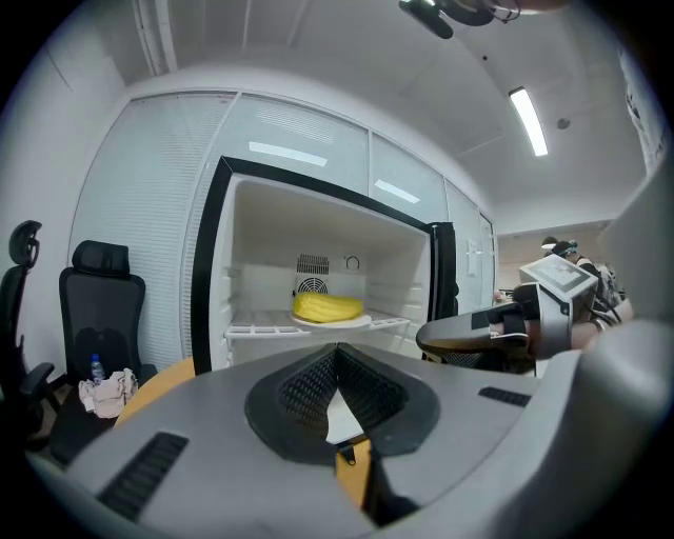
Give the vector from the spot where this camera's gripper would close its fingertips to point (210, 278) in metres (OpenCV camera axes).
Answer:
(-0.135, -0.042, 0.025)

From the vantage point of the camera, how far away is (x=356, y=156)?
101.6 centimetres

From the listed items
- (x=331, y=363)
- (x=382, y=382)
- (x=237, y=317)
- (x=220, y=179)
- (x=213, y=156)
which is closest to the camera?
(x=382, y=382)

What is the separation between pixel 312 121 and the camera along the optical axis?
88.9 centimetres

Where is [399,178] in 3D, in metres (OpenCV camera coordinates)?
(0.528, -0.751, 1.184)

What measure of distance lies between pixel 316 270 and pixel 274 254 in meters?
0.11

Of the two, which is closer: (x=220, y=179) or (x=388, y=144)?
(x=220, y=179)

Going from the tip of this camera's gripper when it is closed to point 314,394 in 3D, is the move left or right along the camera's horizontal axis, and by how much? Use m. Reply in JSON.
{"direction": "left", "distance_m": 0.021}

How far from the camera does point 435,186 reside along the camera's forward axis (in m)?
1.41

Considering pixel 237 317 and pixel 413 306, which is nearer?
pixel 237 317

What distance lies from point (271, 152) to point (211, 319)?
3.310ft

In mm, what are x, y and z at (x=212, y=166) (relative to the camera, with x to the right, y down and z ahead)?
(-675, -546, 641)

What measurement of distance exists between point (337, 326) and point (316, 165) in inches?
38.86

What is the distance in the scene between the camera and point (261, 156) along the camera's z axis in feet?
2.47

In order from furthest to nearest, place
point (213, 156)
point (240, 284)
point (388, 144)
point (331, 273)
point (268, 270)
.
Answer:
point (388, 144) > point (213, 156) > point (331, 273) > point (268, 270) > point (240, 284)

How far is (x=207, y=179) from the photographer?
0.64m

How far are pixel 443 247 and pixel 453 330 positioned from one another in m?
0.22

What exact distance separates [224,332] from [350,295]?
0.33m

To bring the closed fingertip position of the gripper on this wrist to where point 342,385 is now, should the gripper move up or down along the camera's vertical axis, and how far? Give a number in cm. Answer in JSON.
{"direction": "down", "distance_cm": 2.8}

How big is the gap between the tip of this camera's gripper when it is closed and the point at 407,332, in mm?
276

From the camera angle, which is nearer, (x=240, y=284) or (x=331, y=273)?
(x=240, y=284)

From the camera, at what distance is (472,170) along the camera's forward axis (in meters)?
2.01

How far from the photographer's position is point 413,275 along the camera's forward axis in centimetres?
32.7

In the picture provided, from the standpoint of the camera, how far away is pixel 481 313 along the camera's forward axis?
10.9 cm

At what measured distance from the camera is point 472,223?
179.0cm

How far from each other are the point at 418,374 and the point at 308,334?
179mm

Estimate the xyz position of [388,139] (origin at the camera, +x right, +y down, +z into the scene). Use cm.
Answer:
(45.8, -115.0, 115.9)
